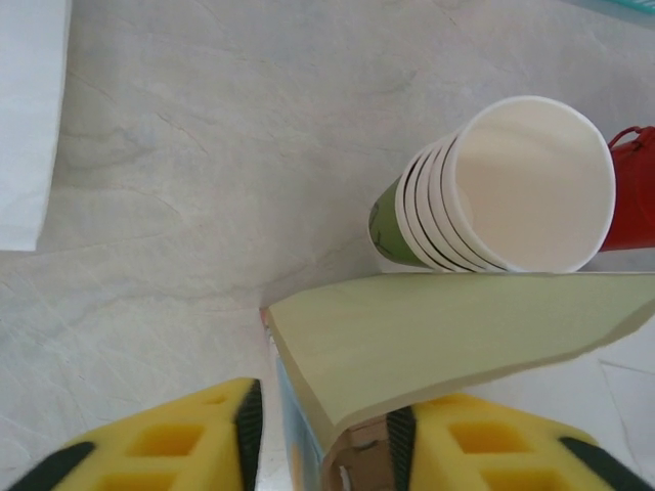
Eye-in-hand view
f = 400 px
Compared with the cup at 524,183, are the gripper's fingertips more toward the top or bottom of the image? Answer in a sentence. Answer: The gripper's fingertips are nearer the bottom of the image than the cup at 524,183.
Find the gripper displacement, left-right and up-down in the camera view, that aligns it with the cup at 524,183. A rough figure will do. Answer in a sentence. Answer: Correction is 12 cm to the right and 0 cm up.
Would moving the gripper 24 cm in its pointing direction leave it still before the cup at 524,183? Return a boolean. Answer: false
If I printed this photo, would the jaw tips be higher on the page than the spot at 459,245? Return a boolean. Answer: False.
